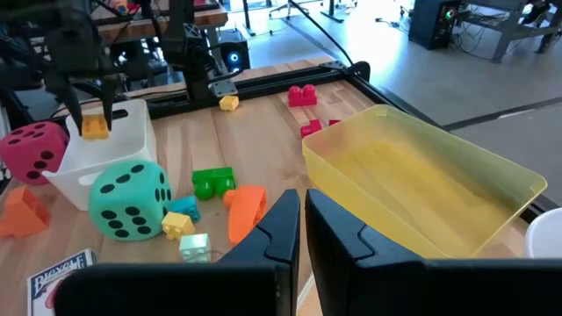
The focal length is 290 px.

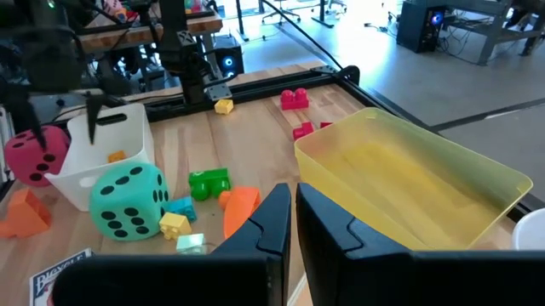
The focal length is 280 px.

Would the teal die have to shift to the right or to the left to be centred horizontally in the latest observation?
right
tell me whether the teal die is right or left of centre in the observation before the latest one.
left
